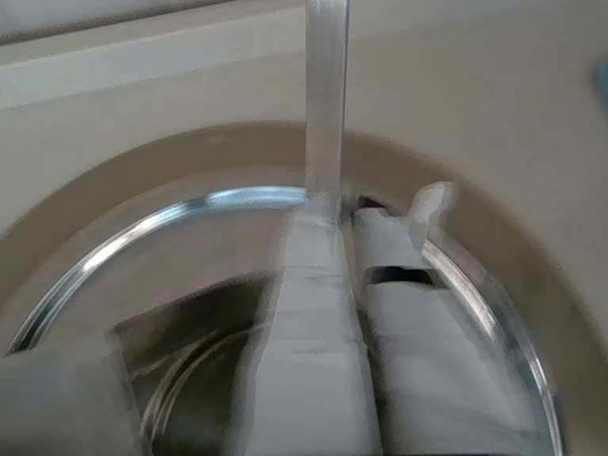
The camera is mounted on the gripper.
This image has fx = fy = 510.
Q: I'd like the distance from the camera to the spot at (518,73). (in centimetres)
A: 29.1 centimetres.
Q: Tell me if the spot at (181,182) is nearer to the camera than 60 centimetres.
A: Yes.
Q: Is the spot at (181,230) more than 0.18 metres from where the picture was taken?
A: Yes.
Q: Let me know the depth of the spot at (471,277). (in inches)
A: 9.5 inches.
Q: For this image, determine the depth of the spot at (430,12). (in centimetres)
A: 29.6 centimetres.
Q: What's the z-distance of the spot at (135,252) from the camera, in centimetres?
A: 24.6 centimetres.
